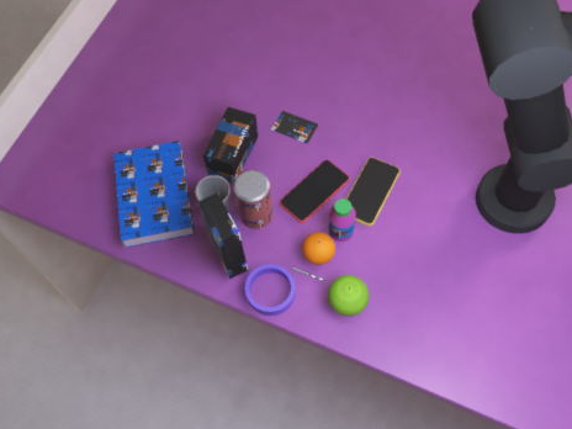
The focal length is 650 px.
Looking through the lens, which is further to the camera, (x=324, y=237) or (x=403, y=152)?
(x=403, y=152)

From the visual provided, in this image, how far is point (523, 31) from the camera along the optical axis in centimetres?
81.0

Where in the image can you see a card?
(295, 127)

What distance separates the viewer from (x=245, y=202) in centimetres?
117.0

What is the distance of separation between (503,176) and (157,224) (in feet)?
2.113

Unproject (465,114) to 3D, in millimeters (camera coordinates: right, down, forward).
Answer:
(369, -208, 1372)

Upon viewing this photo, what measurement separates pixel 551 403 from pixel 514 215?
1.082 feet

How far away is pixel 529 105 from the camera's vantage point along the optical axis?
93.0 centimetres

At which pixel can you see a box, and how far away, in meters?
(231, 144), 1.268 meters

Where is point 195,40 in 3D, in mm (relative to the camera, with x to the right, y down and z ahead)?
(-212, -409, 1498)

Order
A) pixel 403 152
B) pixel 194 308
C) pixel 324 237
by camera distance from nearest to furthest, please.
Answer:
pixel 324 237 < pixel 403 152 < pixel 194 308

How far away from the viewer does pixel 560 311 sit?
3.860 feet

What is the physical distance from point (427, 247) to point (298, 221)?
0.800 feet

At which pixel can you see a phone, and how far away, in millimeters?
(372, 189), 1291 millimeters

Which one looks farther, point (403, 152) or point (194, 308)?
point (194, 308)

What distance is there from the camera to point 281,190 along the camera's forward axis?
1307 mm

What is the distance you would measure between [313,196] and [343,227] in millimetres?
121

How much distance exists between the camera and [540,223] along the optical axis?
48.17 inches

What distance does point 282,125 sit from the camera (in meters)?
1.377

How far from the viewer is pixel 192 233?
4.162 feet
